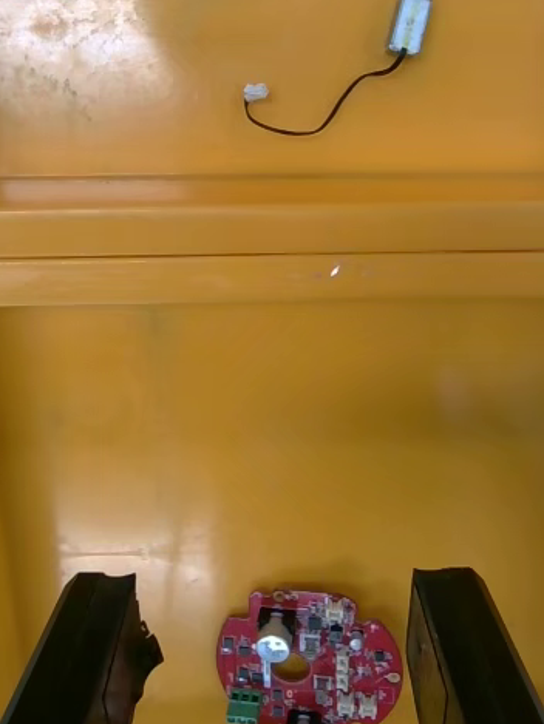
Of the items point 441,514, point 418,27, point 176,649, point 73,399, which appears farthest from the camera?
point 176,649

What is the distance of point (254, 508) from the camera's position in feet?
0.940

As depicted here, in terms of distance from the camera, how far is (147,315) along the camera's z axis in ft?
0.831

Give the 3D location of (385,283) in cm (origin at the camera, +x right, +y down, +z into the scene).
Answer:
(3.5, -2.4, 18.6)

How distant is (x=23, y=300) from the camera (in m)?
0.187

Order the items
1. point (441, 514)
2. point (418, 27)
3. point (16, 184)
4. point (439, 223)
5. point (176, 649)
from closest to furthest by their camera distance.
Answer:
point (439, 223)
point (418, 27)
point (16, 184)
point (441, 514)
point (176, 649)

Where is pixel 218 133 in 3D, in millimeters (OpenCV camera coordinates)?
(-21, -88, 228)

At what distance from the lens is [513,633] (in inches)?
12.46

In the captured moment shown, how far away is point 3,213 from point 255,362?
0.391ft

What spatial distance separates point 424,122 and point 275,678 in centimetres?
26.7

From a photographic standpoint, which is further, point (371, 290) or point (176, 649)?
point (176, 649)

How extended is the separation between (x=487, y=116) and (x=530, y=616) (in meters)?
0.243

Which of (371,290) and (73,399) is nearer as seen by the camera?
(371,290)

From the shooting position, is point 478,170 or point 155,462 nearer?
point 478,170

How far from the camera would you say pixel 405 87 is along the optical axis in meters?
0.223

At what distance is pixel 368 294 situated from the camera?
0.614 ft

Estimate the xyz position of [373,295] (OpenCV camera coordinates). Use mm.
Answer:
(31, -21, 187)

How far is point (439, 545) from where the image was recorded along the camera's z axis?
0.970 feet

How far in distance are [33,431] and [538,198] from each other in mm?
223

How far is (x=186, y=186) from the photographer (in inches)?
8.74

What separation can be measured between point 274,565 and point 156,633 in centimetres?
6.9

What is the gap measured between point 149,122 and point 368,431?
15.9 centimetres

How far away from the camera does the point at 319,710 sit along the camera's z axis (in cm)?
31.6
